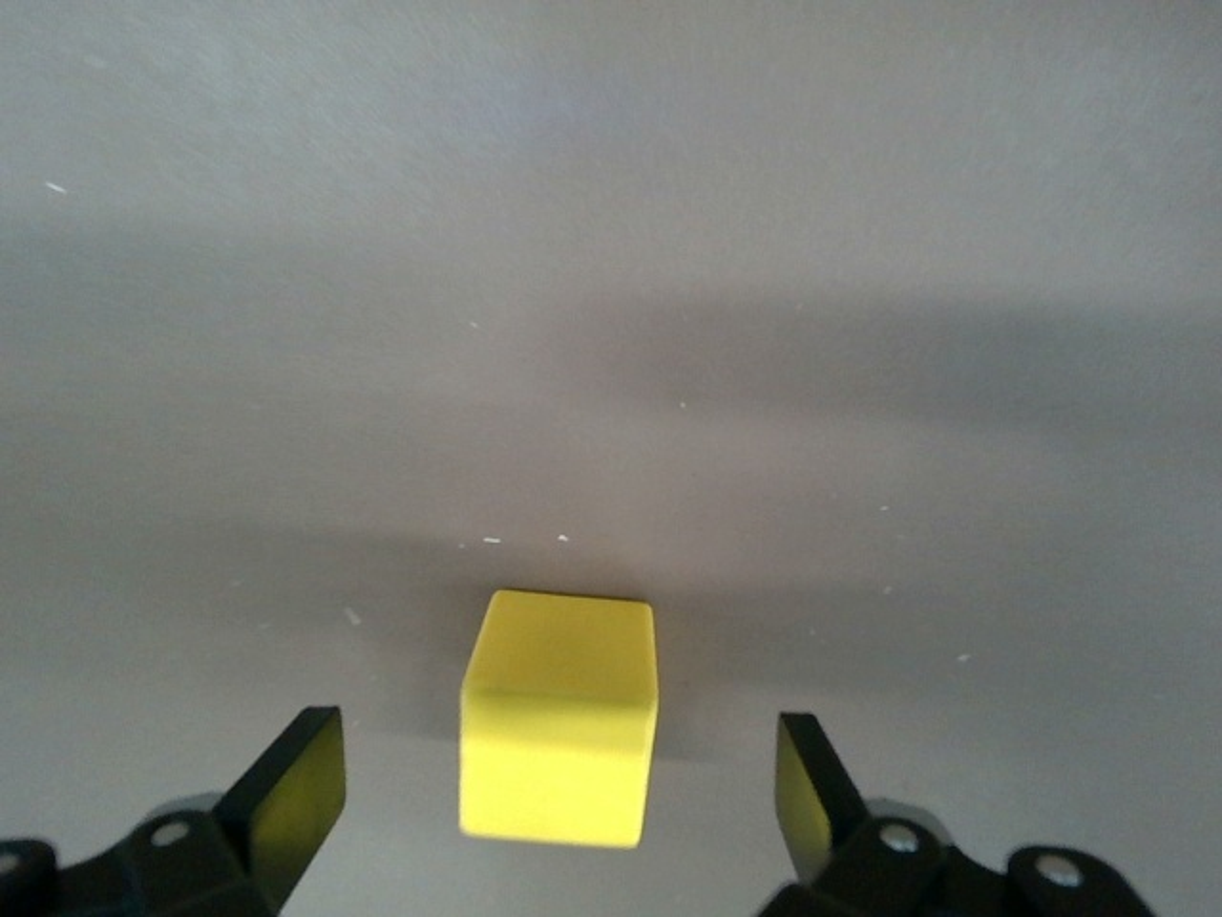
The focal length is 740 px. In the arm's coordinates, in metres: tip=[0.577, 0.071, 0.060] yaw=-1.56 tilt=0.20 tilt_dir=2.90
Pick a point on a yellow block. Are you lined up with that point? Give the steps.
Yellow block: pixel (562, 673)
Where the gripper would land: (576, 670)
Gap right in the picture: about -0.004 m
Gap up in the picture: about -0.002 m
Picture right, in the arm's axes = (cos(yaw), sin(yaw)) = (cos(-1.56), sin(-1.56)) = (0.011, -1.000)
Picture up, in the arm's axes = (-sin(yaw), cos(yaw)) = (1.000, 0.011)
Move = gap right * picture right + gap up * picture up = -0.004 * (0.011, -1.000) + (-0.002) * (1.000, 0.011) = (-0.002, 0.004) m
Goal = tip + move = (0.577, 0.071) + (-0.002, 0.004) = (0.575, 0.075) m
Length of the move = sqrt((-0.002)^2 + 0.004^2) = 0.004 m
Lined up (within 0.02 m)? 0.004 < 0.02, so yes
